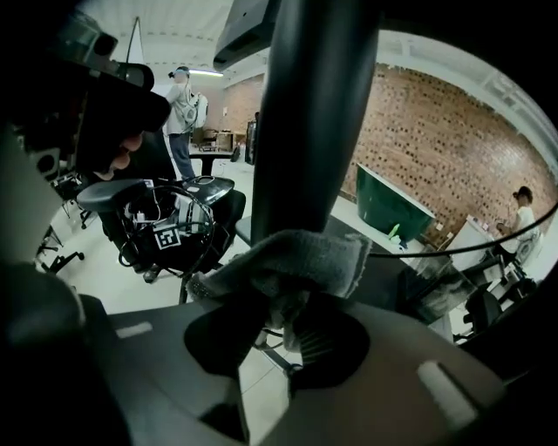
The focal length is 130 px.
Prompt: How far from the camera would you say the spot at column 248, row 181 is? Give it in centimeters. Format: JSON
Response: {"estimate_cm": 212.6}

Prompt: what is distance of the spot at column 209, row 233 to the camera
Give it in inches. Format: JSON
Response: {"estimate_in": 13.4}

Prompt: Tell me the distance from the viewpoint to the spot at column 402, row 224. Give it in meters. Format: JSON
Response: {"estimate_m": 1.348}

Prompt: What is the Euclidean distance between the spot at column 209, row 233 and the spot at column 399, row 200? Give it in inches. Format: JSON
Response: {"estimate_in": 74.4}

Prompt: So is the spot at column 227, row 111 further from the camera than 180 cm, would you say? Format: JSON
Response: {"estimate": true}

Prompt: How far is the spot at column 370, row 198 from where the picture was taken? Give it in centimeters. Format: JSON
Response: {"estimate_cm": 153.2}

